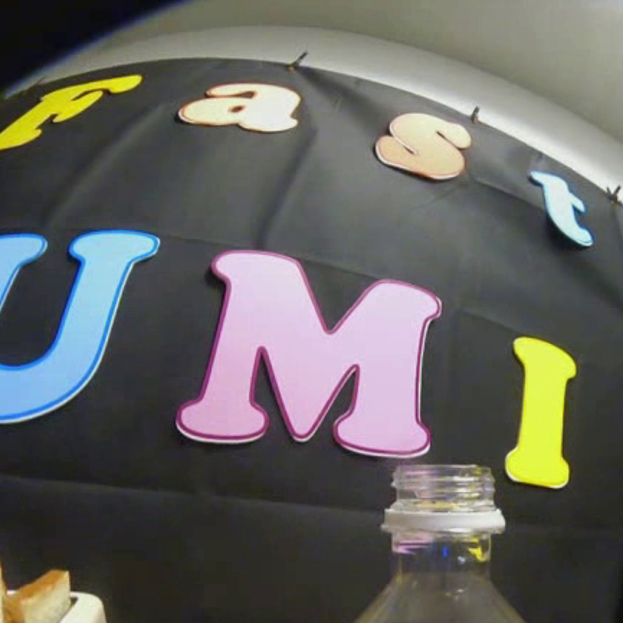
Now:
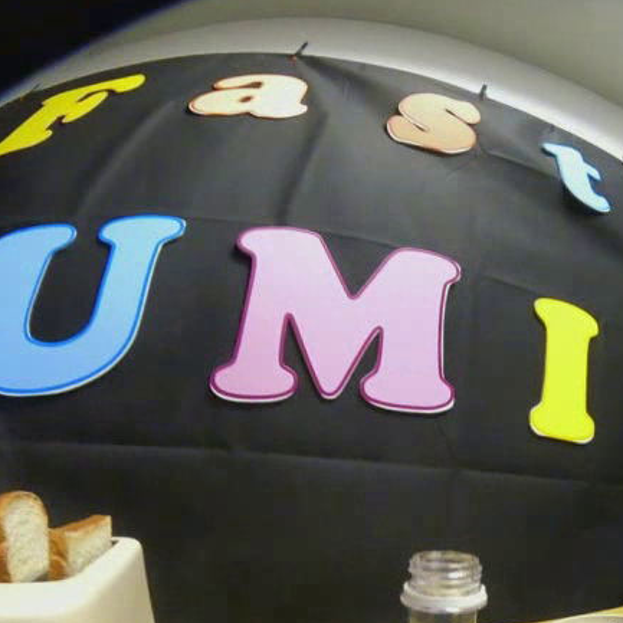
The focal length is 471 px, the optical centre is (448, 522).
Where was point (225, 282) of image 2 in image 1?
[197, 309]
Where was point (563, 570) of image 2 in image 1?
[534, 616]
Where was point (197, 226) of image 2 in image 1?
[172, 246]
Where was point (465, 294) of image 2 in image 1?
[445, 331]
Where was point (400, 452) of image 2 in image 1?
[372, 498]
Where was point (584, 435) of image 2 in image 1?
[559, 480]
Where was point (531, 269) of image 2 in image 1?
[512, 306]
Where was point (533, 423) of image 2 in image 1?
[508, 468]
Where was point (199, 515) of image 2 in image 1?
[162, 561]
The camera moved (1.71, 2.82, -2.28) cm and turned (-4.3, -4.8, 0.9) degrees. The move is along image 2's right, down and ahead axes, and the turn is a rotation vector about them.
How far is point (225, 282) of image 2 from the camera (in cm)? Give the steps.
In image 1: (197, 309)
Lens distortion: too large to triangulate
Depth ≈ 47.1 cm
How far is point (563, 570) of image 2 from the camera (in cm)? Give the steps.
In image 1: (534, 616)
Lens distortion: too large to triangulate
Depth ≈ 85.0 cm
